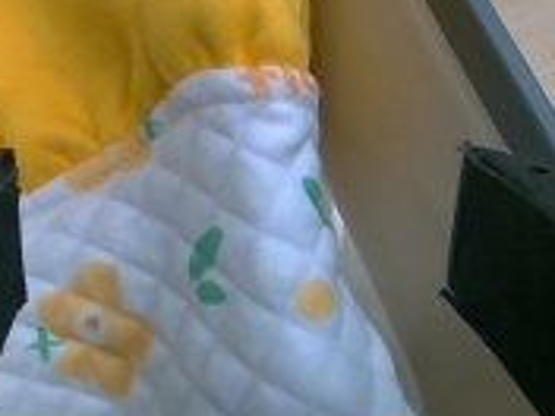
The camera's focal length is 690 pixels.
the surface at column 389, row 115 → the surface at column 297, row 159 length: 5.5 cm
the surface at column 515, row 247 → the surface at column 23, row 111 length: 11.0 cm
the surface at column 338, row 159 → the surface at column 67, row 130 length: 8.1 cm
